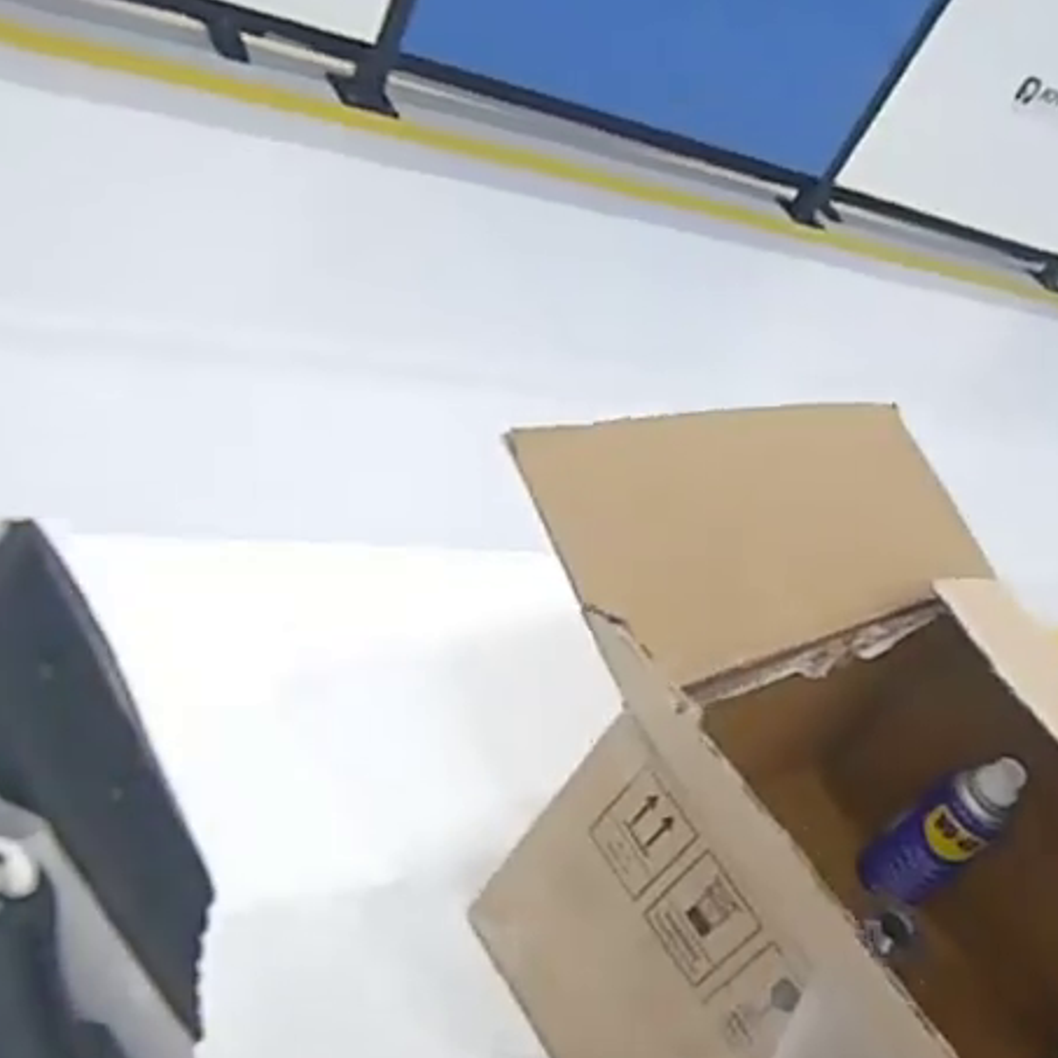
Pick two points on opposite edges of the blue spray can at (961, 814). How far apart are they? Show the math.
Real size: about 9.7 cm
Edge pixels: (873, 892), (1021, 763)
Size in the image = sqrt((1021 - 873)^2 + (892 - 763)^2) = 196 px
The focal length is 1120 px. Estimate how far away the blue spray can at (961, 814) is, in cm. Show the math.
Distance from the camera = focal length * real size / size in the image = 1120 * 9.7 / 196 = 55.4 cm
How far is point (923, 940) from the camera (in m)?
0.562
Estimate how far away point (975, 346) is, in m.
3.318
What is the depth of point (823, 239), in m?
3.393
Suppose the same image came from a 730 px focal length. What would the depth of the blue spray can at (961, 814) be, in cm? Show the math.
Distance from the camera = focal length * real size / size in the image = 730 * 9.7 / 196 = 36.1 cm
